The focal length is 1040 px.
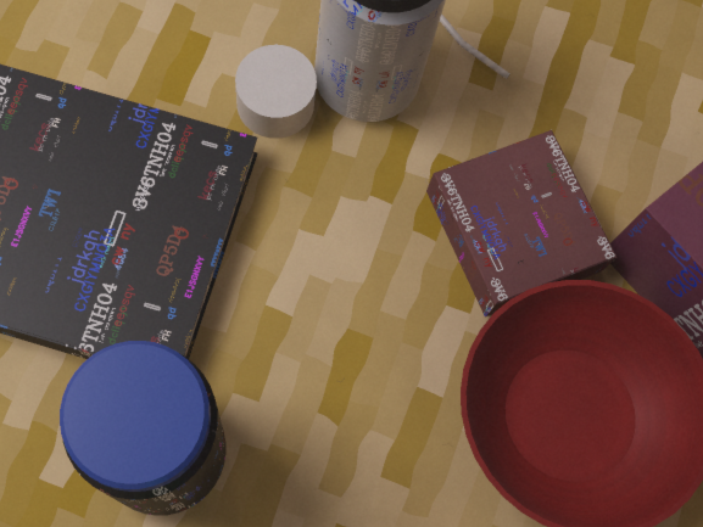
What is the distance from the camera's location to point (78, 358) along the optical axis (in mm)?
557

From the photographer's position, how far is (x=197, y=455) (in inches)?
16.94

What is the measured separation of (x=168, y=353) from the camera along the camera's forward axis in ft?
1.417

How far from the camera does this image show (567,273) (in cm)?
56.3

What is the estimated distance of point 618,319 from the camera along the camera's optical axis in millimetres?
564

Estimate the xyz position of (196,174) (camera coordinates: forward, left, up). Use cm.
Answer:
(56.9, 8.5, 4.9)

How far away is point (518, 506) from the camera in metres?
0.515

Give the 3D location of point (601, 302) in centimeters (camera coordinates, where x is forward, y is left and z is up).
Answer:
(56.0, -13.3, -2.1)

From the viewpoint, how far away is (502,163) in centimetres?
57.9

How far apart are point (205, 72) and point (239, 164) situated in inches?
2.99

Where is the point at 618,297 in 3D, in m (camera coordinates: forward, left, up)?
(0.555, -0.140, -0.018)

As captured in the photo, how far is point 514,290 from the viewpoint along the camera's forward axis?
0.557m

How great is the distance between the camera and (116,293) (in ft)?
1.789
